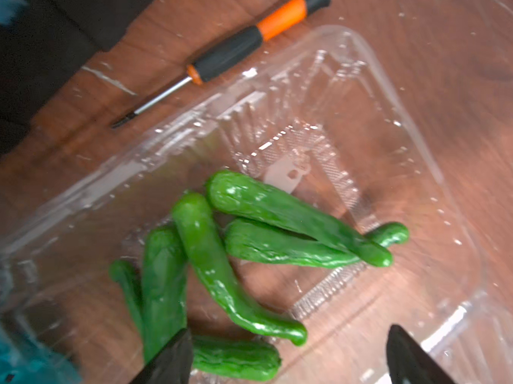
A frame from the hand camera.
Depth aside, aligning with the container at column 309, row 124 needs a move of 1.0 centimeters right and 4.7 centimeters up.
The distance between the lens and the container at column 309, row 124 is 16.2 centimeters.
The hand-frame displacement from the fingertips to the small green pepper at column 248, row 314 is 2.4 centimeters left, 2.9 centimeters down and 2.9 centimeters forward.
